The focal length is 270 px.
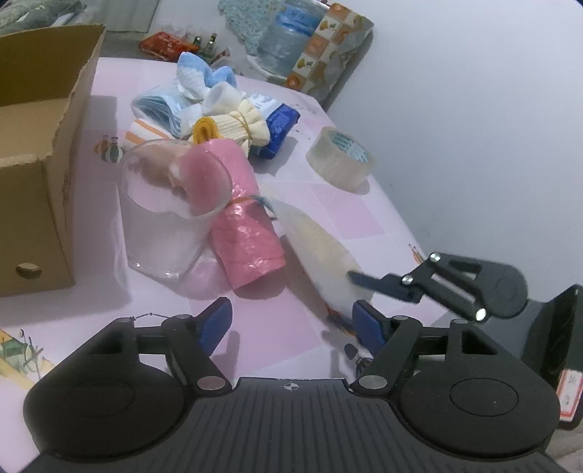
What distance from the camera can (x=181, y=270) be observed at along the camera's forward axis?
0.649 feet

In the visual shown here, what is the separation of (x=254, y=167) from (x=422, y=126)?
730 millimetres

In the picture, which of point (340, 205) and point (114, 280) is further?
point (340, 205)

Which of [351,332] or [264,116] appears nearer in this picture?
[351,332]

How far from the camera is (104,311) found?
0.496ft

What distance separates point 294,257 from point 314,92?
96.4cm

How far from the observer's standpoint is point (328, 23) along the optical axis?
0.788m

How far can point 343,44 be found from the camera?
2.709ft

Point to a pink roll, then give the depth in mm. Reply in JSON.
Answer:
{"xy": [244, 233], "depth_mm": 199}

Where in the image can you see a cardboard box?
(32, 188)

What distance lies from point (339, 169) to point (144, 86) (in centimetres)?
33.7

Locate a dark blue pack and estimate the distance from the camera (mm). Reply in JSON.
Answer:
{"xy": [278, 125], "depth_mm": 315}

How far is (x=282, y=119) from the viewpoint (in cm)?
32.8

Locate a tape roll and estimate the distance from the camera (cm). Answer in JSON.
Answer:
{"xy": [339, 158], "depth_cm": 36.4}

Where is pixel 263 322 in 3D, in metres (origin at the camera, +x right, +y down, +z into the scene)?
(-0.023, 0.065, 0.209)

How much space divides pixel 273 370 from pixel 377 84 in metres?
1.047

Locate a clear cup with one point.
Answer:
(163,233)

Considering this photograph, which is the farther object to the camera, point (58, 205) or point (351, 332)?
point (351, 332)

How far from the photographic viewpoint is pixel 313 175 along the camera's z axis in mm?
382

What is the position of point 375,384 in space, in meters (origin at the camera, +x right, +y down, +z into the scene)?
(0.021, 0.036, 0.059)

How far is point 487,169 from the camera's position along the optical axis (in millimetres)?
642

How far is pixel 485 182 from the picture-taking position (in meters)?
0.655
